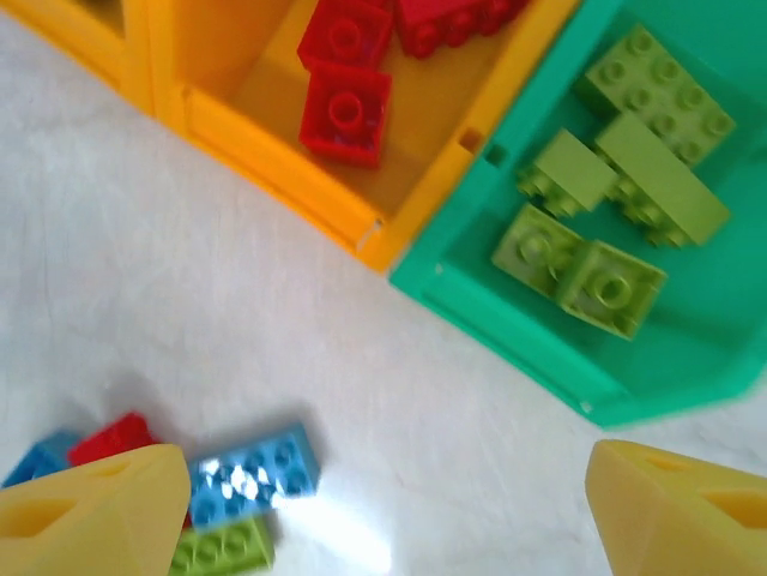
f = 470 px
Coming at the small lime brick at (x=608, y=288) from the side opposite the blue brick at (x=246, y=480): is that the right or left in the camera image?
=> right
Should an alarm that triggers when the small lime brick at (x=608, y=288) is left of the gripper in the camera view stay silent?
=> yes
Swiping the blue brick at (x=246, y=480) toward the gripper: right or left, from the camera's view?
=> right
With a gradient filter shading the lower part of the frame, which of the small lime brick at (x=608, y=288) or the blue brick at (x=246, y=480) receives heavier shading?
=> the blue brick
